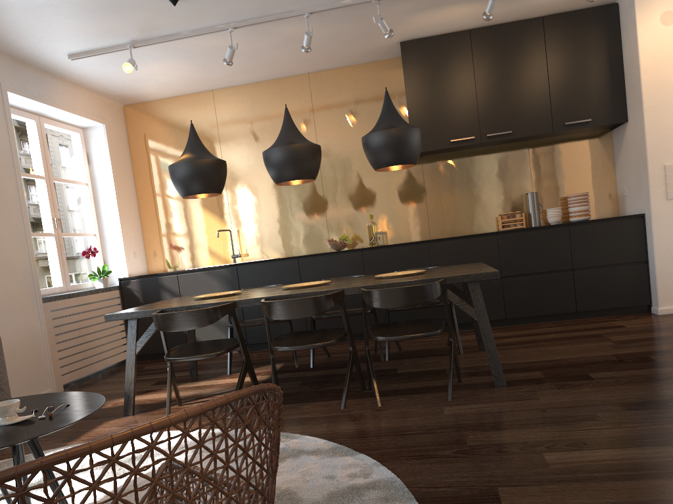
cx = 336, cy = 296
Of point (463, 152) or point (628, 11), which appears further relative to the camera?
point (463, 152)

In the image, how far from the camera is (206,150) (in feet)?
13.5

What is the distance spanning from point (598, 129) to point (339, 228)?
9.06 feet

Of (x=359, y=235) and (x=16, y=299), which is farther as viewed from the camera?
(x=359, y=235)

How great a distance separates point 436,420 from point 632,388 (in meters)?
1.08

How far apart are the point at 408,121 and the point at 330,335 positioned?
10.9 feet

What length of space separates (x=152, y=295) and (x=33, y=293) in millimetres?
1344

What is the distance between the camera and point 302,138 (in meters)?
3.96

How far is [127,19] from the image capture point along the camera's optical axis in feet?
14.1

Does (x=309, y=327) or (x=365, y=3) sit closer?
(x=365, y=3)

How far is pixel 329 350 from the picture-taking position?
533cm

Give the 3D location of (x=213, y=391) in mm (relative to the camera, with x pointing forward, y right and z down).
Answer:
(4225, -896, 698)

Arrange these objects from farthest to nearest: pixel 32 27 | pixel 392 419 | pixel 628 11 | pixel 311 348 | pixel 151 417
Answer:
pixel 628 11 → pixel 32 27 → pixel 151 417 → pixel 311 348 → pixel 392 419

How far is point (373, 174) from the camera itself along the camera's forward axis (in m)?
6.14

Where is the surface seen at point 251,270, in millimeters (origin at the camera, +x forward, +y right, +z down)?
(5730, -839, -253)

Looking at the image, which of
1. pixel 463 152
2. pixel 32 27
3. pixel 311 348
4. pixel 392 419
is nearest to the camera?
pixel 392 419

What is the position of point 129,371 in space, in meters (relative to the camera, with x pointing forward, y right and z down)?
(3.82, -1.36, 0.50)

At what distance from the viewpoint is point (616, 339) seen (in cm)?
428

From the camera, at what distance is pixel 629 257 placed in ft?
17.0

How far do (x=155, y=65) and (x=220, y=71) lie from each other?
661 millimetres

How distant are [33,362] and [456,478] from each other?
3.75 meters

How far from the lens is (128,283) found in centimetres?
595

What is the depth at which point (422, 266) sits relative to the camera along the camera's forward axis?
5.46m
